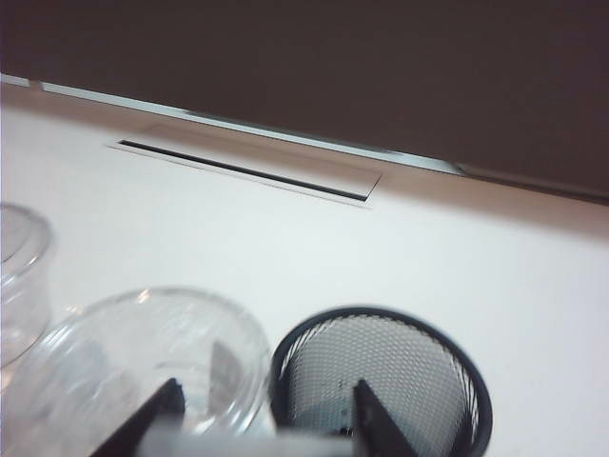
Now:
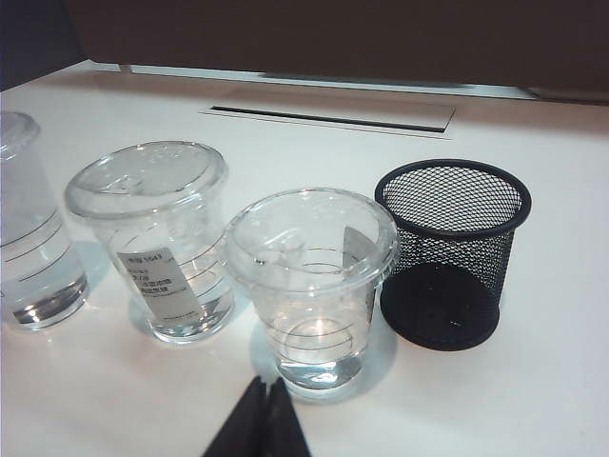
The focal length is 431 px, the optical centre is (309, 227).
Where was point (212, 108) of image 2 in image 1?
[121, 142]
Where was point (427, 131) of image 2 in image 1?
[348, 198]
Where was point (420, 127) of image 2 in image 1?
[341, 191]
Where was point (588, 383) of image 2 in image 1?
out of view
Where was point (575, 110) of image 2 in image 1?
[496, 192]
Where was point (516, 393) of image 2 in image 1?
out of view
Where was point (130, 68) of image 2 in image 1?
[42, 85]
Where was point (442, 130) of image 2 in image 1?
[364, 199]
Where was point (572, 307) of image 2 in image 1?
hidden
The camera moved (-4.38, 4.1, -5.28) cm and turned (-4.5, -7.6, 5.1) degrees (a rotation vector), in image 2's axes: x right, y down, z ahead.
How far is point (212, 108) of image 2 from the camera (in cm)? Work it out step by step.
Same point in image 1: (121, 142)
Lens distortion: small
Without the rotation = (121, 142) rotated by (4.5, 7.6, -5.1) degrees = (175, 125)
Disparity in x = 175 - 212 = -37 px
Pixels from centre = 175 - 309 = -134 px
Depth = (focal length × move right - pixels from centre × move ahead) / disparity = (431 × (-4.38) - (-134) × (-5.28)) / (-37) = (-1887.78 - 707.52) / (-37) = -2595.3 / (-37) = 70.1 cm
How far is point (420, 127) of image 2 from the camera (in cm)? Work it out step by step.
Same point in image 1: (341, 191)
Lens distortion: small
Without the rotation = (341, 191) rotated by (4.5, 7.6, -5.1) degrees = (395, 150)
Disparity in x = 395 - 420 = -25 px
Pixels from centre = 395 - 309 = 86 px
Depth = (focal length × move right - pixels from centre × move ahead) / disparity = (431 × (-4.38) - 86 × (-5.28)) / (-25) = (-1887.78 - (-454.08)) / (-25) = -1433.7 / (-25) = 57.3 cm
